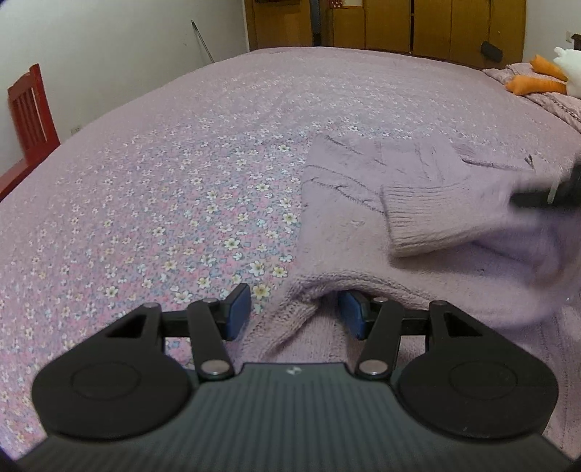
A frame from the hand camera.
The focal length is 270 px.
1. Could you check which is nearer to the camera, the floral bedspread near (163,203) or the wooden wardrobe near (399,25)?
[A] the wooden wardrobe
[B] the floral bedspread
B
2. Is the surface at (418,61) less than 71 inches from the camera?
[A] No
[B] Yes
B
3. Calculate the distance from the floral bedspread near (163,203) to the lilac knit sweater near (348,203).
[A] 7 inches
[B] 4 inches
[C] 15 inches
[D] 10 inches
A
4. Please give distance of the surface at (340,289) from the wooden wardrobe near (399,25).
[A] 100 inches
[B] 170 inches
A
